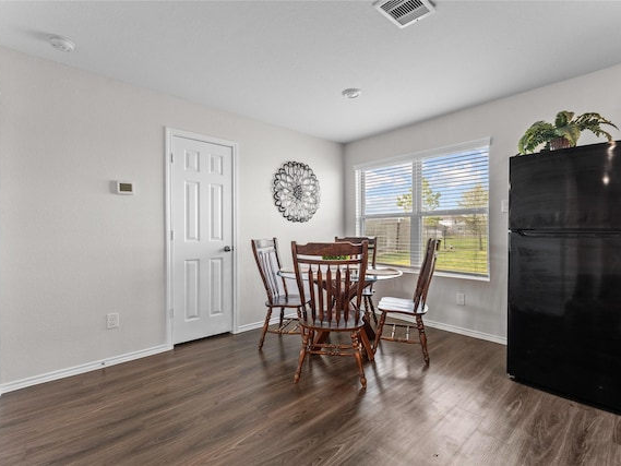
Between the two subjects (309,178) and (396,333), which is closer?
(396,333)

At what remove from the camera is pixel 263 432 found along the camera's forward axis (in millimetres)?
1881

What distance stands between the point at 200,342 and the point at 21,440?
1.60m

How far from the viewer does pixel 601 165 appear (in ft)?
6.62

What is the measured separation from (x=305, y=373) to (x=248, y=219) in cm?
186

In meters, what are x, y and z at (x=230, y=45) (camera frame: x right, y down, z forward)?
(-0.55, -1.31, 2.36)

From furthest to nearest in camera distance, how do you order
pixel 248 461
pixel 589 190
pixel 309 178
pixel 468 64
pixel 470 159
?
pixel 309 178, pixel 470 159, pixel 468 64, pixel 589 190, pixel 248 461

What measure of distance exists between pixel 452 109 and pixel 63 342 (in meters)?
4.11

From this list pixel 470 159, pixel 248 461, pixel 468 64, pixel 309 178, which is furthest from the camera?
pixel 309 178

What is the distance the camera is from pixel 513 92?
304 cm

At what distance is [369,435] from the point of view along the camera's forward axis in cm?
182

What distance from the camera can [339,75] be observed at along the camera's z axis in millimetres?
2773

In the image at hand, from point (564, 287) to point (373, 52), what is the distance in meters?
2.11

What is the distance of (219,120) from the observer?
358 cm

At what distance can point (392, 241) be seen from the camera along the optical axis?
4318 mm

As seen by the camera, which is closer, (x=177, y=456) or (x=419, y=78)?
(x=177, y=456)

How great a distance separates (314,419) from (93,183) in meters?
2.50

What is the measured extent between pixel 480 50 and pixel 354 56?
0.91m

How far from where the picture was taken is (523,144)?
2.46 meters

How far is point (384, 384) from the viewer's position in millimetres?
2390

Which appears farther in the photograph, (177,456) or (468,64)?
(468,64)

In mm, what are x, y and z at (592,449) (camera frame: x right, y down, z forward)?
(1463, 1122, 1673)

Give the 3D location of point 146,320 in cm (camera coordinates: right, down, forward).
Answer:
(-148, 79, 310)
